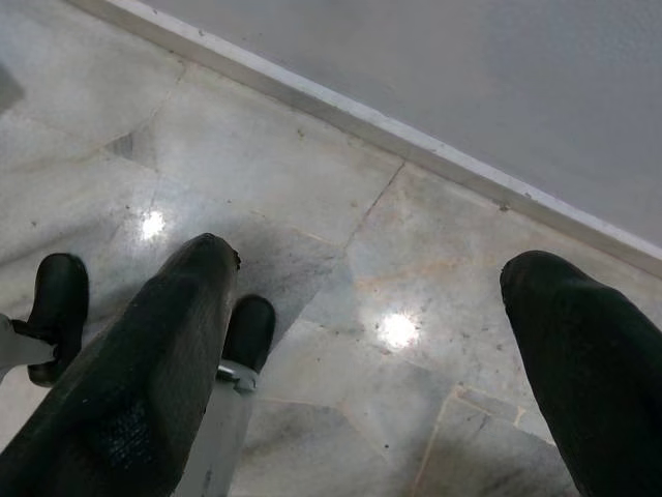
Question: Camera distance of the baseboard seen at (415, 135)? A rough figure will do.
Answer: ~0.55 m

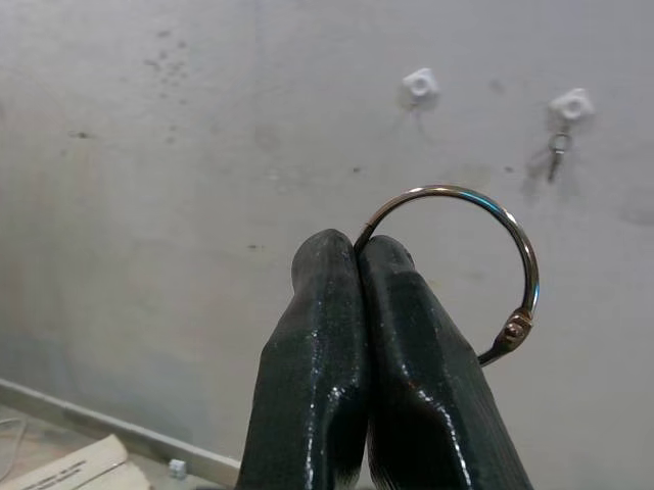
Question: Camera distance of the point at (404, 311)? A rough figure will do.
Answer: ~0.07 m

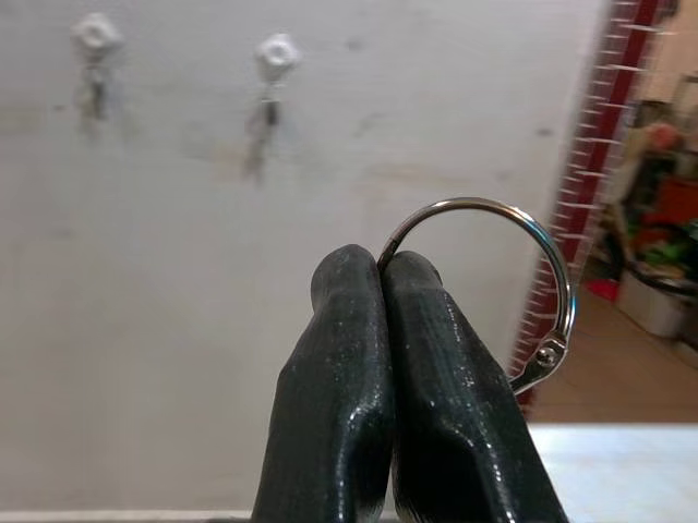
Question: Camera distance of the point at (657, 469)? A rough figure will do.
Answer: ~0.30 m

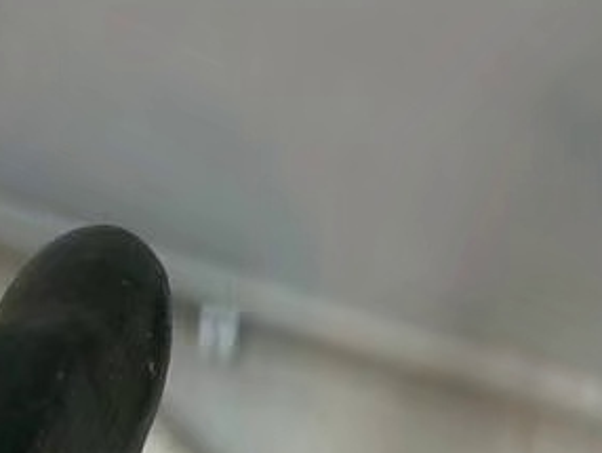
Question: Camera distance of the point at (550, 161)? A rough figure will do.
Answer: ~0.47 m

